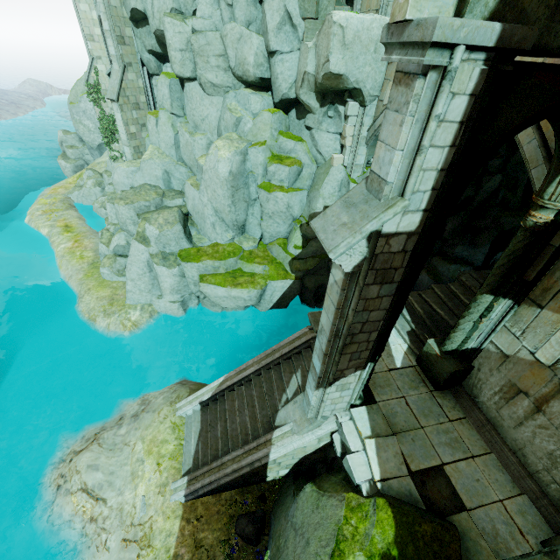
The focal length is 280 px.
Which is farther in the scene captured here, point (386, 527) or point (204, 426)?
point (204, 426)

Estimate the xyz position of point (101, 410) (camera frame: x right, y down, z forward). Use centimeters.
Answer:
(-757, 554, 1185)

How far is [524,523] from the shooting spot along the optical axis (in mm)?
5445

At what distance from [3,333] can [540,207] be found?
75.6 ft

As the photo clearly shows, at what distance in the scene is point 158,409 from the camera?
1063cm

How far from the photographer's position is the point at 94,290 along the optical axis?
1647 cm

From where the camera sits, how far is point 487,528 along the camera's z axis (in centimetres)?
540

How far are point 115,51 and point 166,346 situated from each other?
17144 mm

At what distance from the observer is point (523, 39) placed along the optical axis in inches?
102

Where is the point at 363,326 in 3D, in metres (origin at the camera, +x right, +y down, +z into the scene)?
(1.49, 0.83, 4.98)

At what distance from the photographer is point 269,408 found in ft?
27.6

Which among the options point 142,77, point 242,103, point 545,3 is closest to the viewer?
point 545,3

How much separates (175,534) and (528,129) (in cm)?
1331

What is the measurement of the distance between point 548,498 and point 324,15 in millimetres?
16812

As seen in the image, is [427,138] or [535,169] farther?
[535,169]

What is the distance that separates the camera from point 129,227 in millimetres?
16500

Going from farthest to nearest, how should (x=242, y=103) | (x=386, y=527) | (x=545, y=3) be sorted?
(x=242, y=103), (x=386, y=527), (x=545, y=3)

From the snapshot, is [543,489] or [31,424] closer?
[543,489]

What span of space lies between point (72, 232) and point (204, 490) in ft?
69.8

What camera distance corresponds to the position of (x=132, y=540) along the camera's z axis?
8117 millimetres

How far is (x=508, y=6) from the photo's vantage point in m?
2.57

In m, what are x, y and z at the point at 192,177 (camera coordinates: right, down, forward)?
(-5.13, -6.05, 16.48)

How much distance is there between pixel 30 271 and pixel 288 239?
18177 mm
